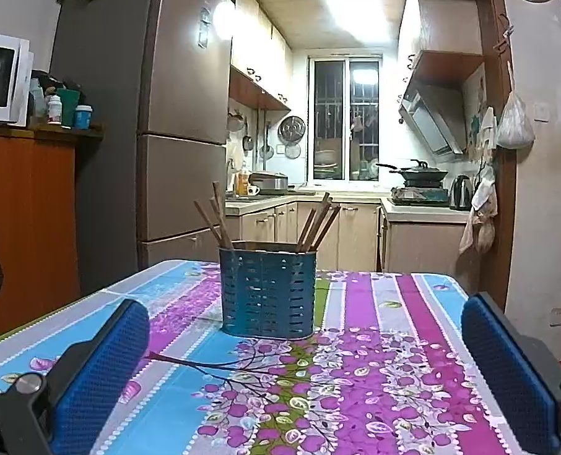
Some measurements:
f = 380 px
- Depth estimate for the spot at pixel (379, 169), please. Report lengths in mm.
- The camera is 3830 mm from the spot at pixel (379, 169).
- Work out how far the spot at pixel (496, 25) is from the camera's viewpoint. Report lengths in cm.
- Maybe 138.6 cm.
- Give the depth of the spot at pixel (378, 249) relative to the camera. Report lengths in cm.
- Its depth is about 304.4 cm.
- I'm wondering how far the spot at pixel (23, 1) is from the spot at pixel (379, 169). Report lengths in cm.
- It comes to 347.6 cm.
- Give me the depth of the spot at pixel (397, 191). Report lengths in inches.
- 97.6 in or so.
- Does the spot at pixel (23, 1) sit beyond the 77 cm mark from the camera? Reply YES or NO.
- YES
